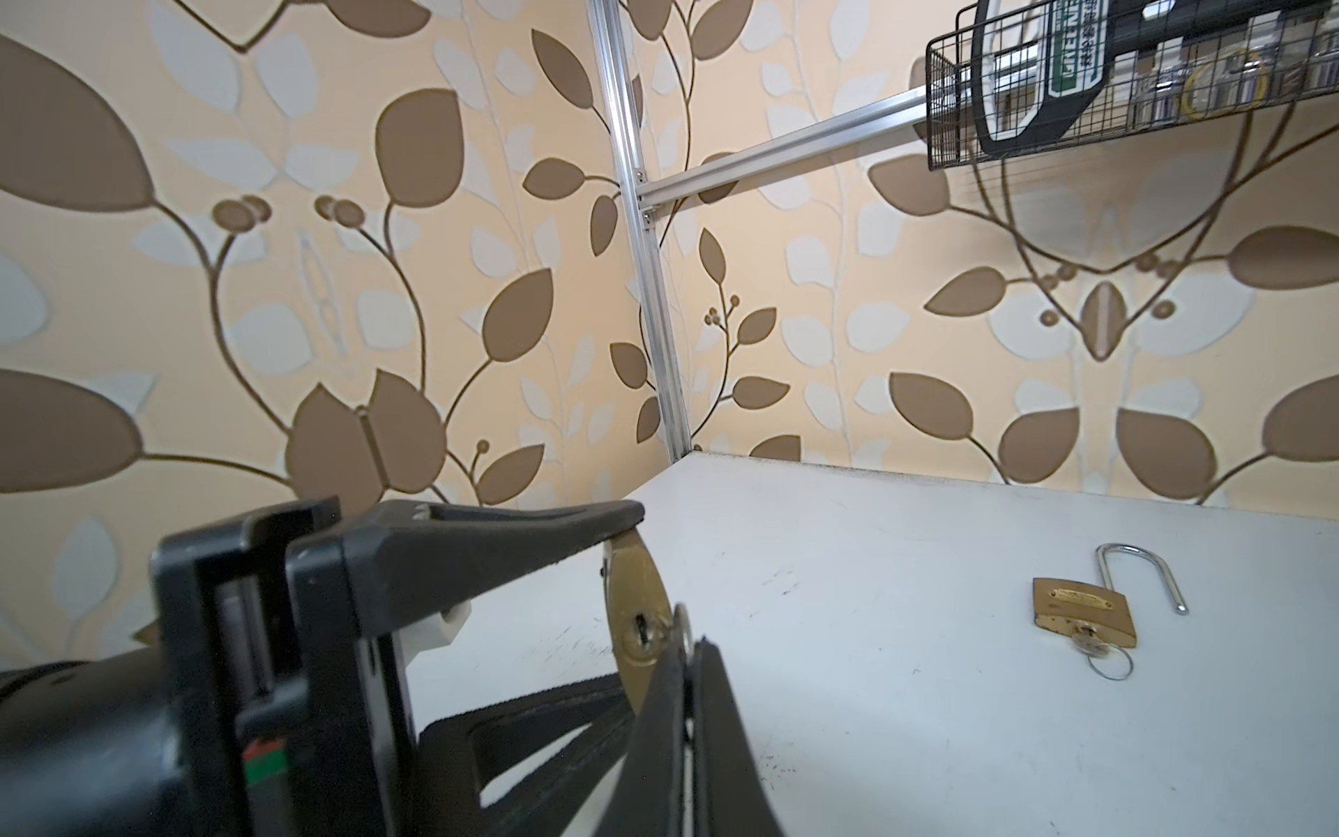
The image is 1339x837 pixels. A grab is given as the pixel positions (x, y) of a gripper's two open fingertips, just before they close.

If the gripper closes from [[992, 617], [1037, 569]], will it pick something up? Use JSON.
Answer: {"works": false, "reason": "slips"}

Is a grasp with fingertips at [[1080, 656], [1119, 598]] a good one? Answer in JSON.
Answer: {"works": true}

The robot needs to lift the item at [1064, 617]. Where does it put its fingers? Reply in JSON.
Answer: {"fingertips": [[1018, 608], [1153, 637]]}

